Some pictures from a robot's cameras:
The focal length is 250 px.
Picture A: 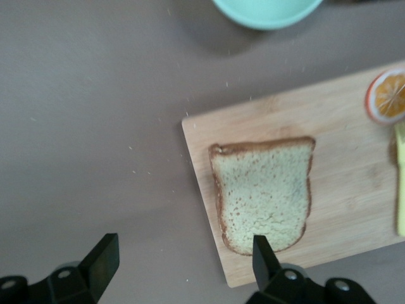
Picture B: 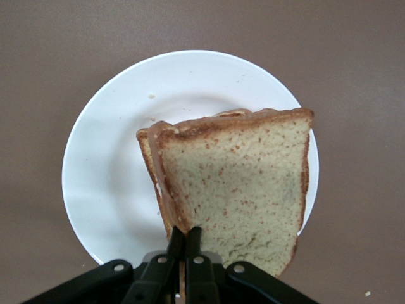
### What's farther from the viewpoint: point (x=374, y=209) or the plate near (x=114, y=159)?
point (x=374, y=209)

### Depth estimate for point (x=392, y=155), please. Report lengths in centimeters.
27.7

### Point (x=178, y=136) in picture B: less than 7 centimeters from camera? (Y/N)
N

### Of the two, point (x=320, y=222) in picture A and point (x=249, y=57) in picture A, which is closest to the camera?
point (x=249, y=57) in picture A

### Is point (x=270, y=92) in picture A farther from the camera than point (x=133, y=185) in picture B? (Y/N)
Y

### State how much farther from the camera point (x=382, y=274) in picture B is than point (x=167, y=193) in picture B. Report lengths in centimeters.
16.5

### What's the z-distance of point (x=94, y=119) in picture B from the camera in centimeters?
19.8

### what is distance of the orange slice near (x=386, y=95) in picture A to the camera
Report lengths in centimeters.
26.8

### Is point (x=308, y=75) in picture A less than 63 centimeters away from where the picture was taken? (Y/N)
Y

